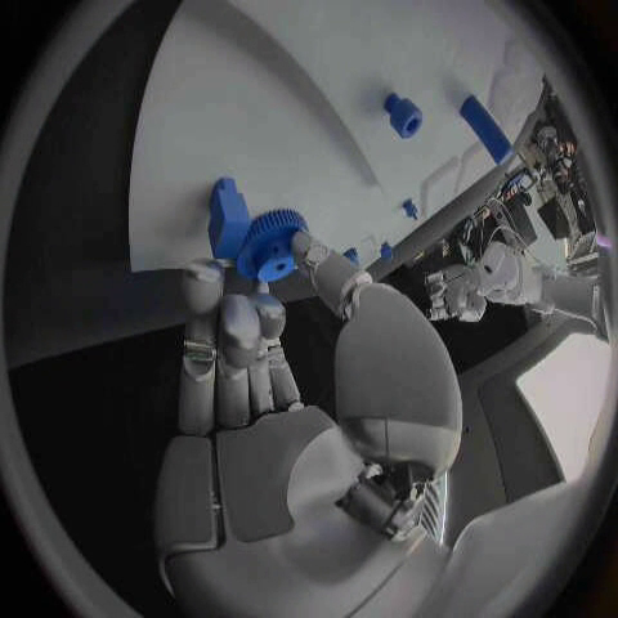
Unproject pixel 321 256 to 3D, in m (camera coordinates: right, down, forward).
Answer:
(0.009, -0.023, 0.094)

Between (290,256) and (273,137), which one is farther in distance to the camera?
(290,256)

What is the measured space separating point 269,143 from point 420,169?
14.9 cm

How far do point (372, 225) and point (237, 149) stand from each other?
0.18 m

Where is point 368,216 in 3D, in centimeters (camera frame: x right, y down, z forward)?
(7.2, -8.2, 17.5)

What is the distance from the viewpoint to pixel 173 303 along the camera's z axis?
14.5 centimetres

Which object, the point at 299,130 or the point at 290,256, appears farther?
the point at 290,256

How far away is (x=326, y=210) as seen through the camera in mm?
134

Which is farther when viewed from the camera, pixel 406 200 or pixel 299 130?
pixel 406 200

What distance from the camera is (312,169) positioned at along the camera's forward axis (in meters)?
0.09

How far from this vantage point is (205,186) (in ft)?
0.23

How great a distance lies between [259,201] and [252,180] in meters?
0.01

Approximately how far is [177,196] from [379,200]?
0.555ft

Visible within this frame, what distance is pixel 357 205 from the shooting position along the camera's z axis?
0.15 m

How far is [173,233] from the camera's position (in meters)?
0.08

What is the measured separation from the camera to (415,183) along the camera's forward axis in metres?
0.15

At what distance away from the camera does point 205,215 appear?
0.08 meters
